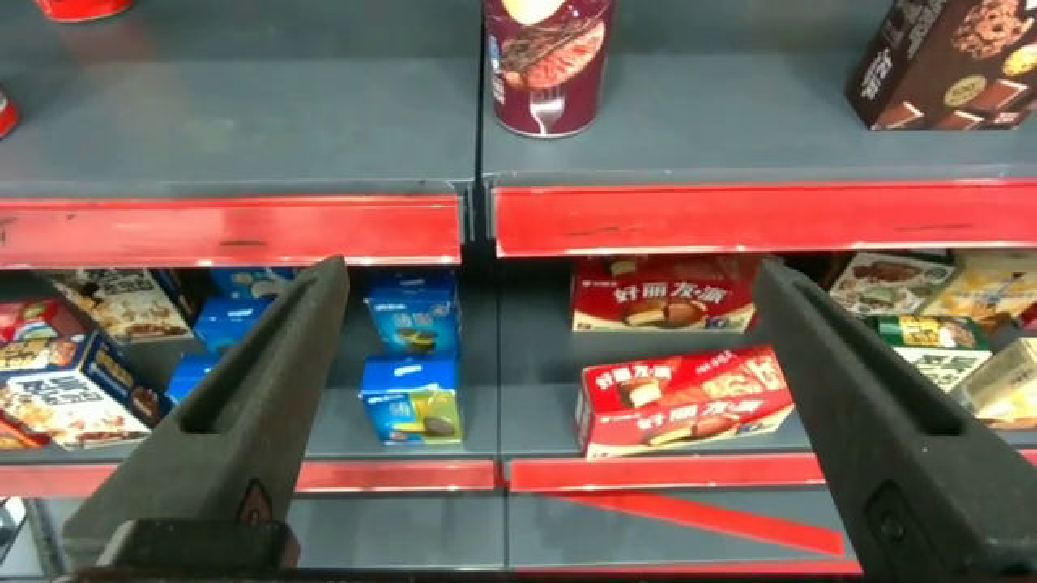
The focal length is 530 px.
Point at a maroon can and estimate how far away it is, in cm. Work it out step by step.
Position in the image: (548, 65)
Opposite edges: (490, 68), (603, 68)
Size in pixels = 603 - 490 = 113 px
Real size ≈ 6.3 cm
Distance from the camera = focal length × real size / size in pixels = 530 × 6.3 / 113 = 29.5 cm
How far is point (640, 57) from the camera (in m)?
0.367
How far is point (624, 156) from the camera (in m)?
0.300
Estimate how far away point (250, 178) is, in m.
0.296
